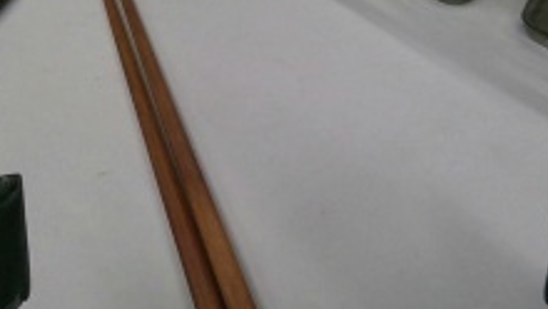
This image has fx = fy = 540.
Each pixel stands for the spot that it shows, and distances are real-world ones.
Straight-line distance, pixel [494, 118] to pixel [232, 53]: 9.6 cm.
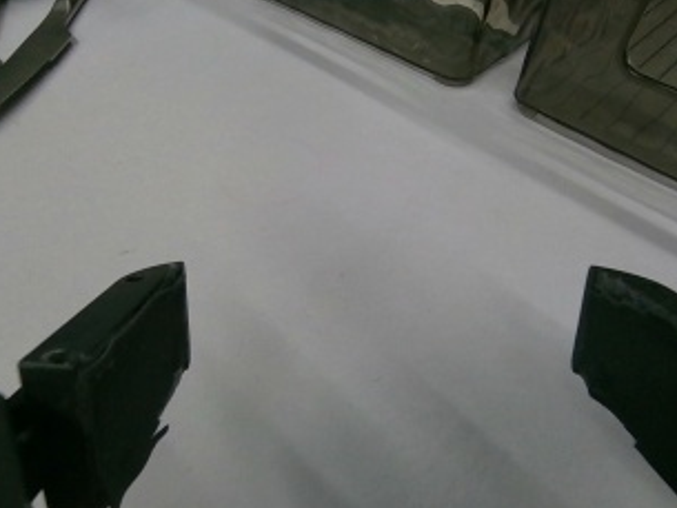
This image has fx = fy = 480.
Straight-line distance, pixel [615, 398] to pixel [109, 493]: 8.1 cm.
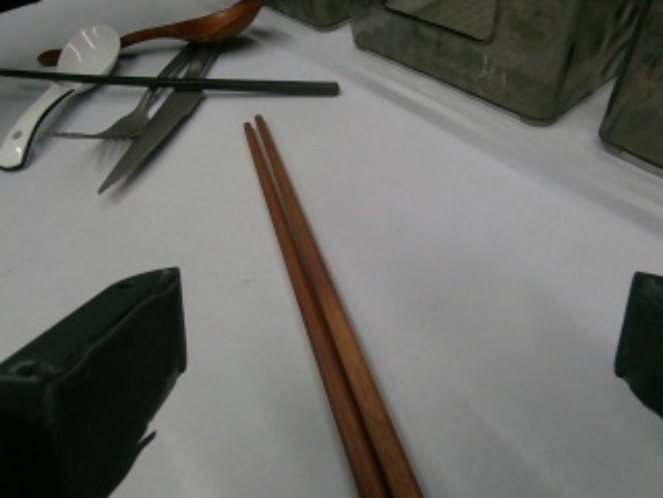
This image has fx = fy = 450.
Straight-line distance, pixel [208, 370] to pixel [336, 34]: 25.1 cm.
